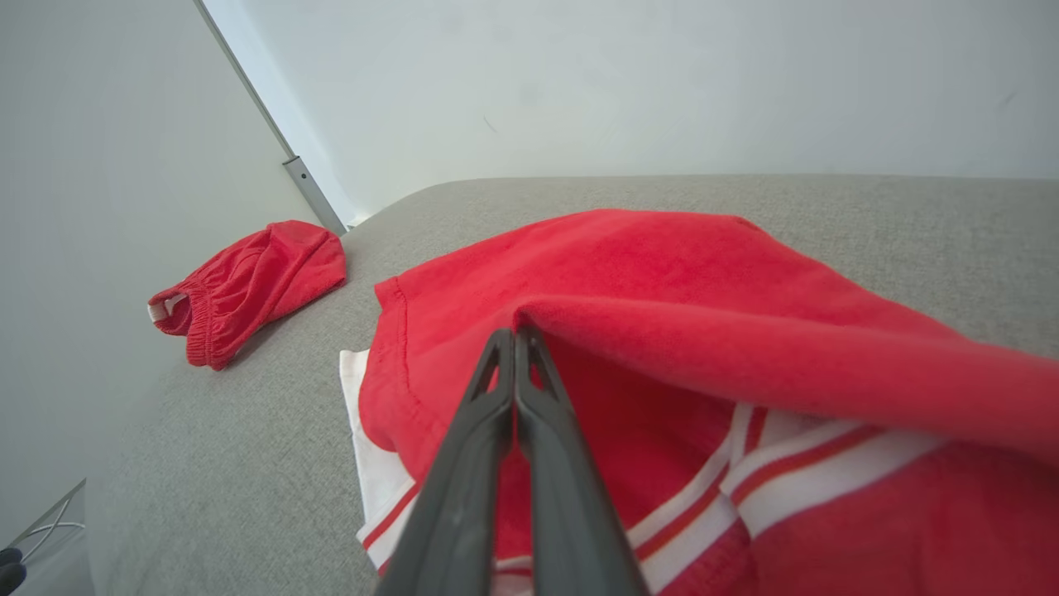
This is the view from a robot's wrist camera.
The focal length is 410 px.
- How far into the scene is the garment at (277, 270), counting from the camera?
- It's about 33.1 centimetres away.
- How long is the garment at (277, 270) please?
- Roughly 13.6 centimetres at its longest.
